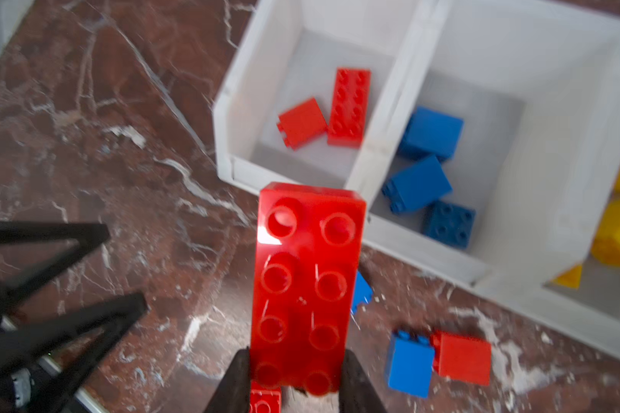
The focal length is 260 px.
Depth to the small square blue plastic brick at pixel (x=411, y=353), please.

The depth is 21.7 centimetres.

how far is the small square blue plastic brick at pixel (x=411, y=353) from the blue lego at pixel (x=419, y=184) in real life

It's about 13.2 centimetres.

For the small square blue plastic brick at pixel (x=411, y=353), is its width over 8 centimetres?

No.

